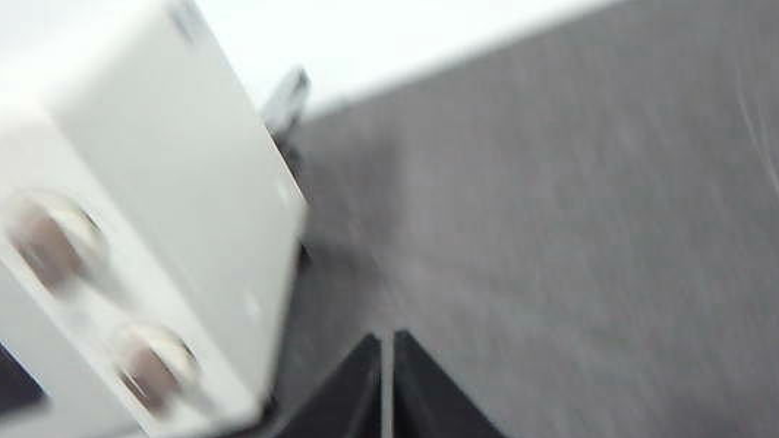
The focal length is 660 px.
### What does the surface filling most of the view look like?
Plain grey, with a faint texture

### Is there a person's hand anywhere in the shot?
No, there's no hand in view.

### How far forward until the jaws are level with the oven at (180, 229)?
~183 mm

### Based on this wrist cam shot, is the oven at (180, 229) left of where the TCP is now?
Yes

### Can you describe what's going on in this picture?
A blurry, tilted view shows a white box-shaped appliance with two round brownish knobs on its front, at the left. Beside it is a wide, mostly empty grey surface with a pale area beyond. Dark gripper fingers poke in at the bottom edge.

